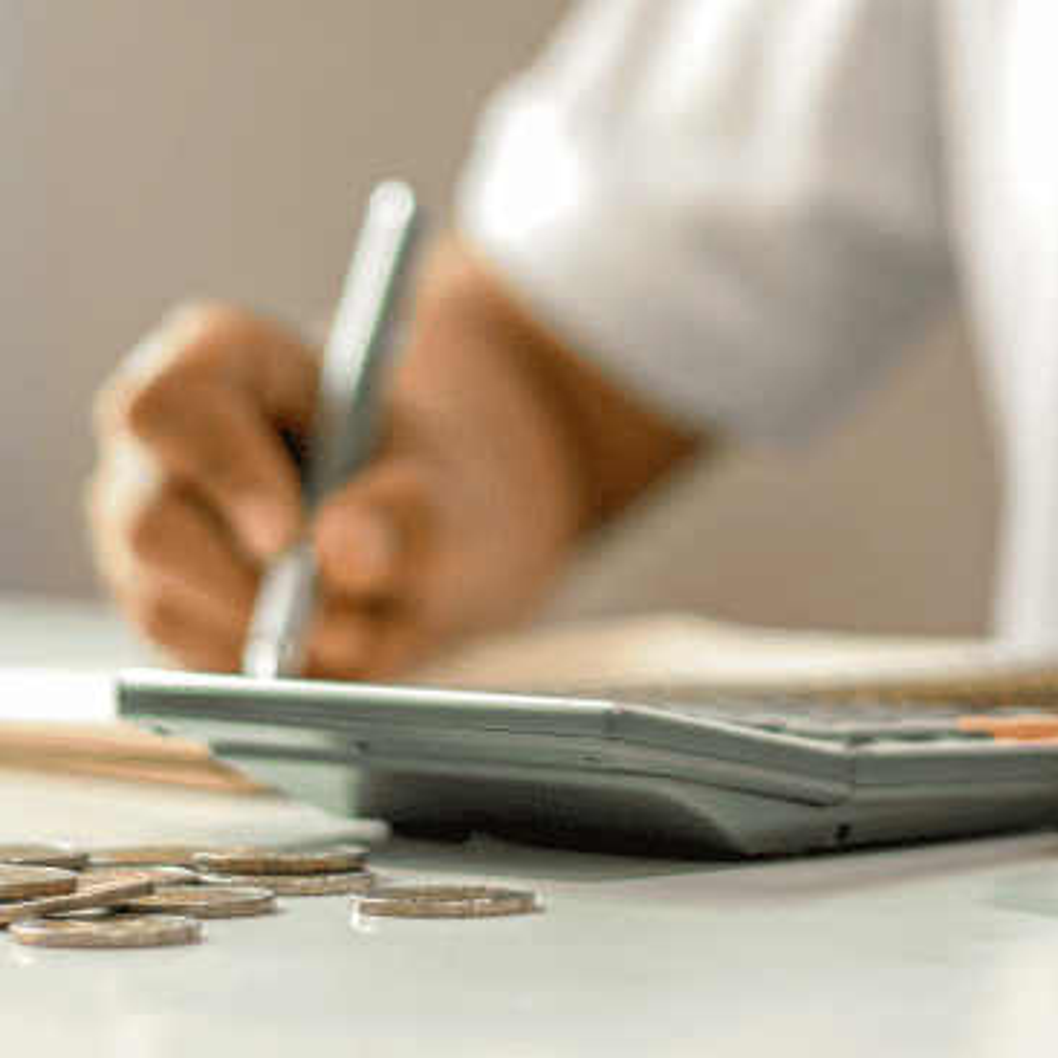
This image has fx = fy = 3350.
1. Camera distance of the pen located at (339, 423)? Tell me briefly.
Seen from the camera, the pen located at (339, 423) lies at a depth of 79.0 cm.
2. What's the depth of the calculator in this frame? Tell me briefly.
The estimated depth of the calculator from the camera is 45.2 cm.
